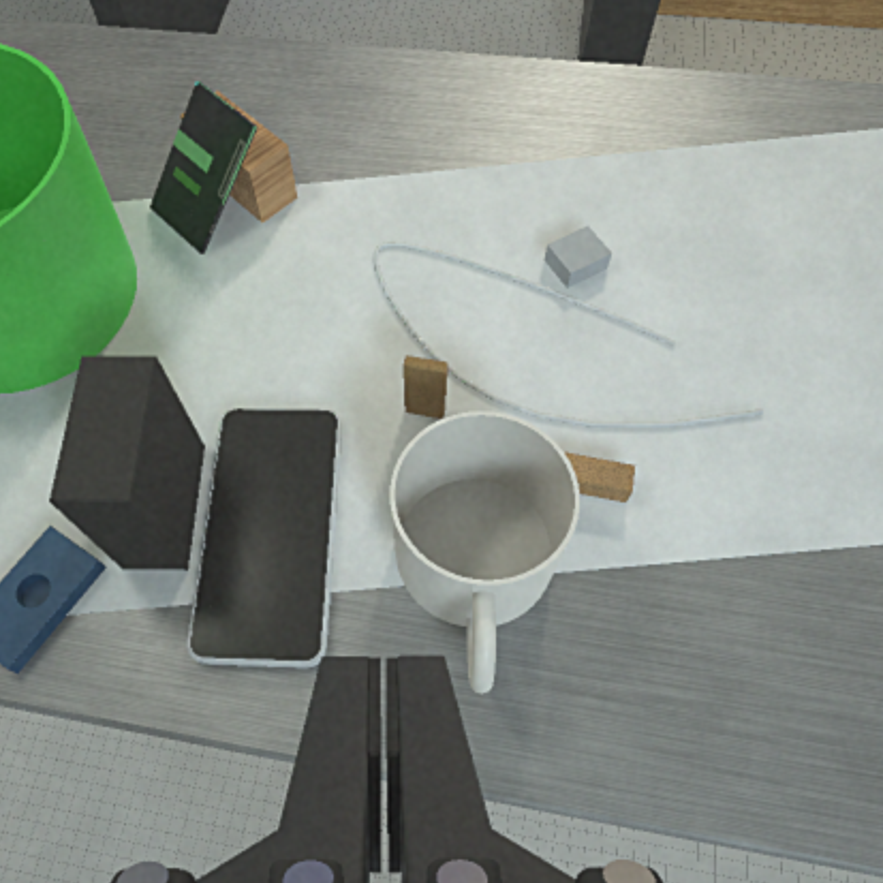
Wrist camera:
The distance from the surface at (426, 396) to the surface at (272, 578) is 13 cm.
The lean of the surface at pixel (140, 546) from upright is 0°.
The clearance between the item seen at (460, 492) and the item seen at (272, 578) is 3 cm.
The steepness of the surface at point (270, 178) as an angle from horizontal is 90°.
